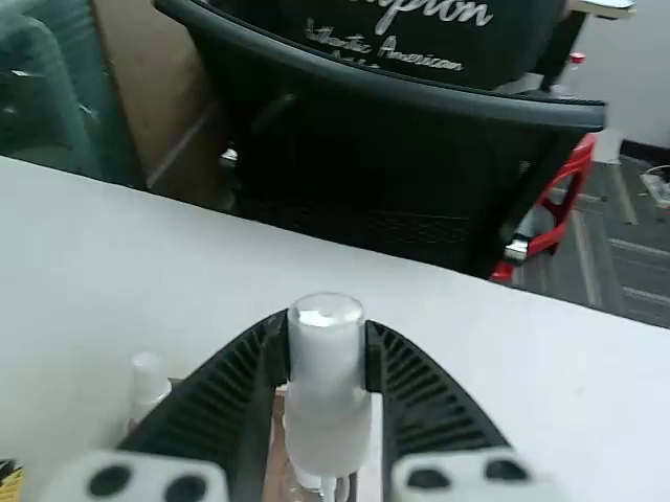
Seen from the camera, the point at (291,88) lies further off than the point at (219,419) by about 45.7 centimetres.
The actual distance between the point at (291,88) and the point at (579,386) is close to 43.5 centimetres.
From the camera's viewpoint, the closer of the point at (650,230) and the point at (347,409) is the point at (347,409).
The point at (486,335) sits 46.8 centimetres from the camera.
The segment joining the point at (650,230) and the point at (219,419) has a length of 197.4 centimetres.
Measured in 3D, the distance from the point at (486,335) to the point at (53,240) is 44.5 centimetres.
The point at (53,240) has a depth from the camera of 48.1 centimetres.
From the look of it, the point at (579,386) is 44.1 centimetres from the camera.
